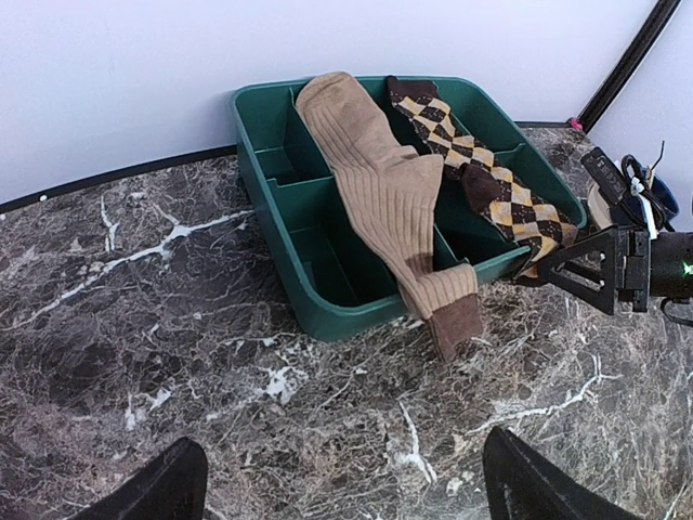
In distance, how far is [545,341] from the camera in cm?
33.1

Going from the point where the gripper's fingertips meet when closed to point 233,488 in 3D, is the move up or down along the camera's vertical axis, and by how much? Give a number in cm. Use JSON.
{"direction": "down", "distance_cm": 10.3}

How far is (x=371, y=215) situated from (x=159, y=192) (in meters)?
0.213

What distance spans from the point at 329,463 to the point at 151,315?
0.178 metres

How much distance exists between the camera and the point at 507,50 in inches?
16.53

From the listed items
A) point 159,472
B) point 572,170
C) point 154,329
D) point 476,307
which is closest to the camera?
point 159,472

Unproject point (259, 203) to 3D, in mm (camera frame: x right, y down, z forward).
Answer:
(-62, -46, 290)

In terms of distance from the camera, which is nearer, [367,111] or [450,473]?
[450,473]

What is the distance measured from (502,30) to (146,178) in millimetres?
466

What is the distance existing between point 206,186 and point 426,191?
0.689ft

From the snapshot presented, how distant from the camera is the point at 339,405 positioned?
26.6 cm

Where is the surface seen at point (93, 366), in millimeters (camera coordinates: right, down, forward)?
(-189, 82, 238)

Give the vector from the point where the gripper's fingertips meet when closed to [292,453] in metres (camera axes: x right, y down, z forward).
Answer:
(-0.034, 0.083, 0.148)

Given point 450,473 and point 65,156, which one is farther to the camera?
point 65,156

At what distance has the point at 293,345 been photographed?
0.933 feet

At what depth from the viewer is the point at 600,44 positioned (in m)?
0.463

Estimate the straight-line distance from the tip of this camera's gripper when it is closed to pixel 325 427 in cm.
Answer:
17.7

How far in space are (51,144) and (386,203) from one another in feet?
1.067

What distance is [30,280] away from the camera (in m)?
0.258

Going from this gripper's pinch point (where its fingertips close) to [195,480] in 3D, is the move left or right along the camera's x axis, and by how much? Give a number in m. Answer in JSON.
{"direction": "left", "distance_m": 0.041}

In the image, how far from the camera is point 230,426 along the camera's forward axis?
0.792 feet

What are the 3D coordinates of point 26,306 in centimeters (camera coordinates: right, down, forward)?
(-27.2, 3.9, 24.5)

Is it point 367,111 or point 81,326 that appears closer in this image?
point 81,326

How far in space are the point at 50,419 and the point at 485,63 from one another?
24.28 inches

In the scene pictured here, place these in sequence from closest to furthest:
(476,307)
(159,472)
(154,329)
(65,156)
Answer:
1. (159,472)
2. (476,307)
3. (154,329)
4. (65,156)

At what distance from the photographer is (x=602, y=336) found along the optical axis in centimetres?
35.1

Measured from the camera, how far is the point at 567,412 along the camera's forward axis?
0.294m
